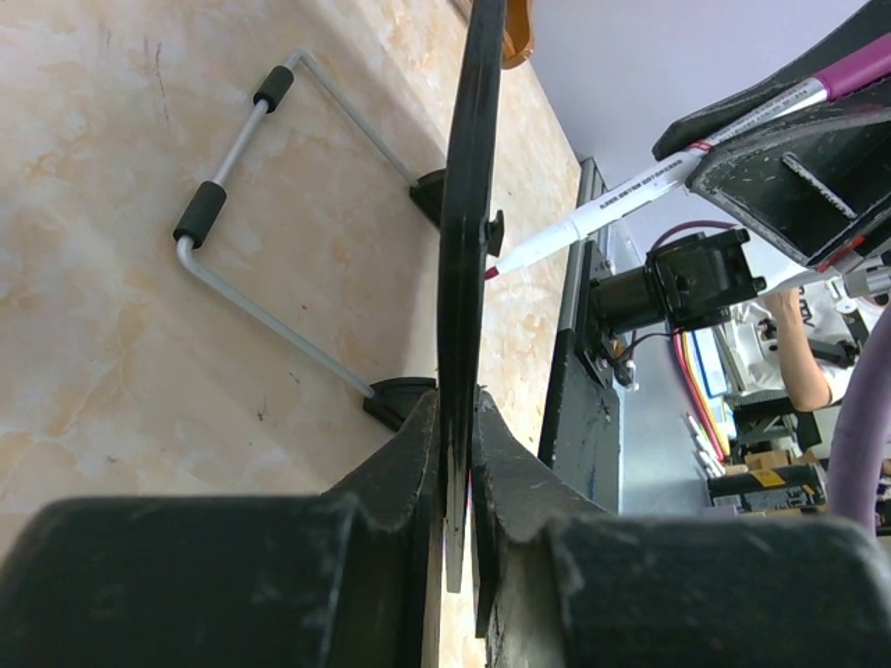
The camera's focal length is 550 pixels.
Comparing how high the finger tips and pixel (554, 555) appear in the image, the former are higher.
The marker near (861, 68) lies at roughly 7.1 inches from the camera.
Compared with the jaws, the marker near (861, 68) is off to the right.
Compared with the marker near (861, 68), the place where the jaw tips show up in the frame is lower.
